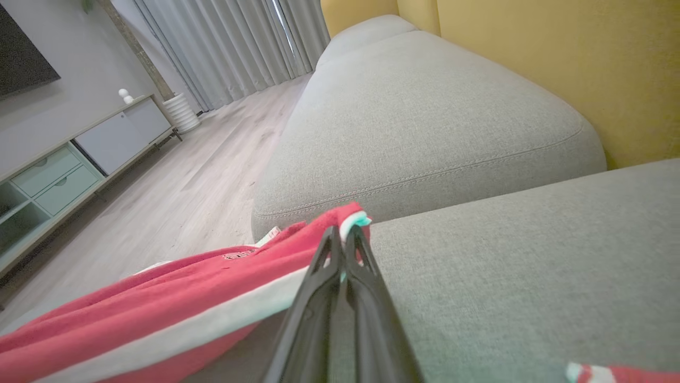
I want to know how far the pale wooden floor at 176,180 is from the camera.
Roughly 1.780 m
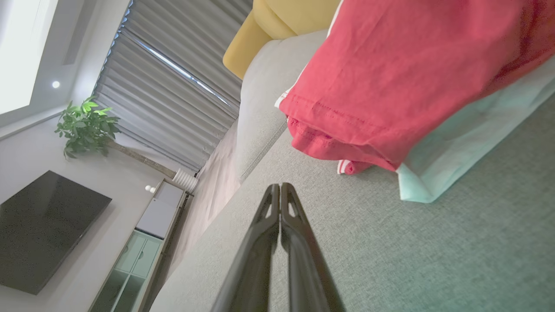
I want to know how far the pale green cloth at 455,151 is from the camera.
Roughly 0.129 m
